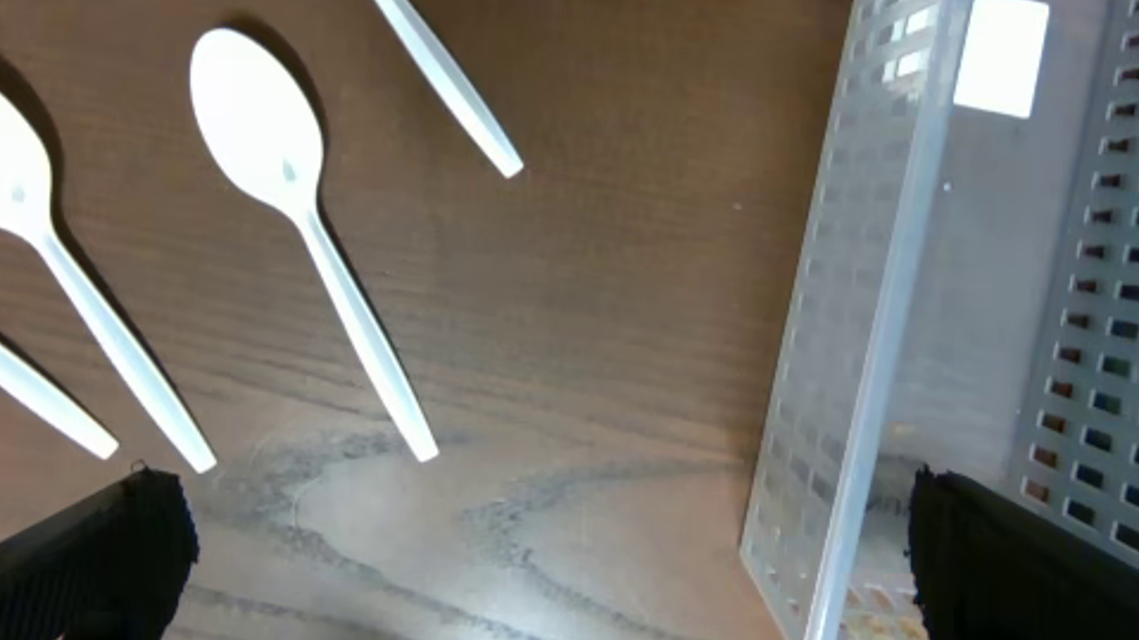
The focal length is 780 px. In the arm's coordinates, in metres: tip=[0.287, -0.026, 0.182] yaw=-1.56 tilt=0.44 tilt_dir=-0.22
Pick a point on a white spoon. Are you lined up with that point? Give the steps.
White spoon: at (257, 120)
Going straight down, the gripper lands at: (480, 315)
Gap right in the picture ≈ -0.078 m
Gap up in the picture ≈ 0.070 m
Picture right, in the arm's axes = (cos(yaw), sin(yaw)) = (cos(-1.56), sin(-1.56)) = (0.011, -1.000)
Picture up, in the arm's axes = (-sin(yaw), cos(yaw)) = (1.000, 0.011)
Move = gap right × picture right + gap up × picture up = -0.078 × (0.011, -1.000) + 0.070 × (1.000, 0.011) = (0.069, 0.079) m
New position = tip + move = (0.287, -0.026) + (0.069, 0.079) = (0.356, 0.053) m
Distance to move = √(0.069² + 0.079²) = 0.105 m
Lined up (within 0.02 m)? 0.105 ≥ 0.02, so no
